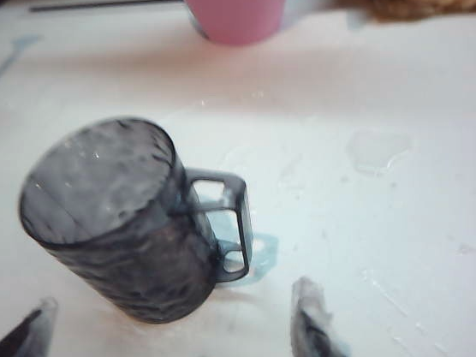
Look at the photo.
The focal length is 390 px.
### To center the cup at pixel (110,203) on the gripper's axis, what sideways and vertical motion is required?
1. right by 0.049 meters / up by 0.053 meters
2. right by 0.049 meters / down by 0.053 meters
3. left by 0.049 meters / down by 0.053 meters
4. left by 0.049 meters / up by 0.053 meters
3

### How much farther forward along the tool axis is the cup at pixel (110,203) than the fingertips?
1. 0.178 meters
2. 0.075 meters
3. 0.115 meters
3

